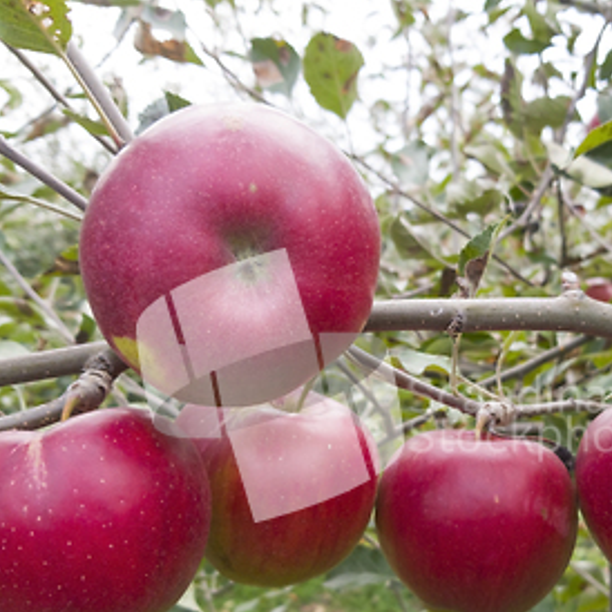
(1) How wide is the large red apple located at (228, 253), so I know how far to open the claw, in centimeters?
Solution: 8.3 centimeters.
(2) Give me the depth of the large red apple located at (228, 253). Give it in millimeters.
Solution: 283 millimeters.
